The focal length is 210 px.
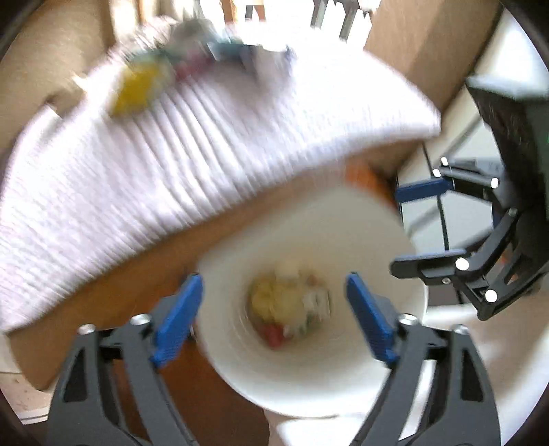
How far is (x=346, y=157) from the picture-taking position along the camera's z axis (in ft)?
0.48

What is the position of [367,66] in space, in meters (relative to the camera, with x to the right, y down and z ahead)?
(0.165, -0.272, 0.257)

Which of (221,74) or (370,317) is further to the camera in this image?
(221,74)

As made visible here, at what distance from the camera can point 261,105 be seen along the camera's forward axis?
0.512 feet

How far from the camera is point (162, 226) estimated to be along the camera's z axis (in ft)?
0.34

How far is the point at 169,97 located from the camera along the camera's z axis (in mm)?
156

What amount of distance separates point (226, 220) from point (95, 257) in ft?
0.27

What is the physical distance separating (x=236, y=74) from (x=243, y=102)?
0.07 metres

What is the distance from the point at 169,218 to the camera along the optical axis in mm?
105

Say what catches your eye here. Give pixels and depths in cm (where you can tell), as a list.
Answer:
- white quilted cloth (172, 165): 12.0 cm
- white trash bin (343, 377)
- yellow packet (137, 86): 13.2 cm

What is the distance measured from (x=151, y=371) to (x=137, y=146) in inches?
5.73

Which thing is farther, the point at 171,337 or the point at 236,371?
the point at 236,371

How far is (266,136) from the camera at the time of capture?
139 mm

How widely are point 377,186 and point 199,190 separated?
1.29 meters

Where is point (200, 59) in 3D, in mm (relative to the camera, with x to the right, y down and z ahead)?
(-84, -196, 183)

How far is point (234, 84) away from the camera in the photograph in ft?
0.56

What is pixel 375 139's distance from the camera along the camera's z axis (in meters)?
0.16

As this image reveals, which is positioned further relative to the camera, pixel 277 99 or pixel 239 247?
pixel 239 247
